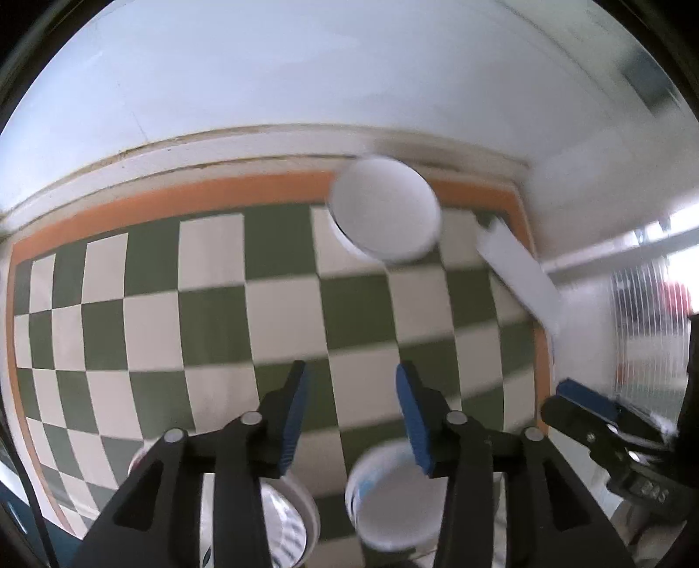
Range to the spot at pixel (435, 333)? around 30.0 centimeters
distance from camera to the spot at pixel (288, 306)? around 26.4 centimeters
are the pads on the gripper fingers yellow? No, they're blue.
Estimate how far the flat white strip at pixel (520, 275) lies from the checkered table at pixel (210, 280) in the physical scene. around 39.9 centimeters
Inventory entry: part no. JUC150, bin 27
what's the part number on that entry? JUC150
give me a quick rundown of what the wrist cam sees The camera looks down on a checkered surface with an orange border and several white round dish-like items on it. Black gripper fingers with blue pads come in from the bottom, and a black robot part shows at the right. Pale surfaces surround the checkered area at the top and right.
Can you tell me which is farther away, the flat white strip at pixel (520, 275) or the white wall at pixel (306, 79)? the flat white strip
